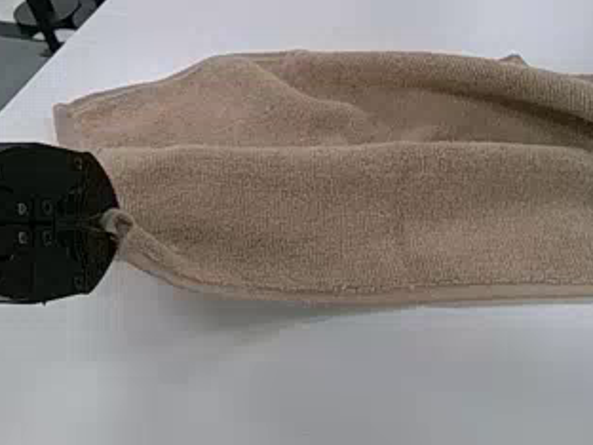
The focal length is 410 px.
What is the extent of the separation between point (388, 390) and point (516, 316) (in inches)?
3.46

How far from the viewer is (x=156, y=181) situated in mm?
256

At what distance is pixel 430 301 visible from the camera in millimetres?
246

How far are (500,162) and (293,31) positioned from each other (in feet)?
0.79

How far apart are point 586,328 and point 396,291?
105mm

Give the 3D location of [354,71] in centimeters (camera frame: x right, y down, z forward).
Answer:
(4.3, -11.6, 32.0)

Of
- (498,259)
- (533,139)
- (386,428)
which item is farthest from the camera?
(533,139)

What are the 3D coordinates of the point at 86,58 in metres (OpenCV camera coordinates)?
(-0.196, -0.154, 0.364)

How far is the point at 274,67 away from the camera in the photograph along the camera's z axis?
1.106 feet

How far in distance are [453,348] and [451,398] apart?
0.03 metres

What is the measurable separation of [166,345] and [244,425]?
6.1cm

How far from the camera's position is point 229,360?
224 millimetres

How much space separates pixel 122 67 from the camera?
1.178 ft

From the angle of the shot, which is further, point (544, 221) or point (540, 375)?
point (544, 221)

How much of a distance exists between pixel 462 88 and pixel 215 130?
18.2 cm

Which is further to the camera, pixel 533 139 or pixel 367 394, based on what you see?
pixel 533 139

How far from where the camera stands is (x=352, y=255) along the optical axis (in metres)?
0.26

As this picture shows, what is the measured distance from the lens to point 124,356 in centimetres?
22.3

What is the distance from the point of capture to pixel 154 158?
26.0 cm

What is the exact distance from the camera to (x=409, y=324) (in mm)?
241

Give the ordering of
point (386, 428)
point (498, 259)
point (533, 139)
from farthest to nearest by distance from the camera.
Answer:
1. point (533, 139)
2. point (498, 259)
3. point (386, 428)

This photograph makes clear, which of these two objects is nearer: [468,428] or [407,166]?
[468,428]

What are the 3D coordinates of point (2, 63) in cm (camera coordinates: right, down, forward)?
(-123.4, -67.0, 160.5)
